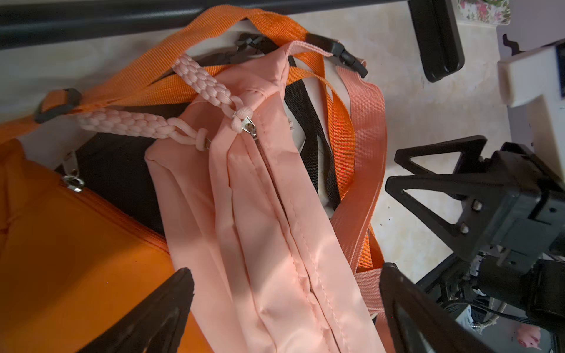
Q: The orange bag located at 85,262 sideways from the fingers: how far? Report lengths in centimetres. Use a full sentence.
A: Measured left/right from the fingertips, the orange bag located at 85,262 sits 13 centimetres to the left.
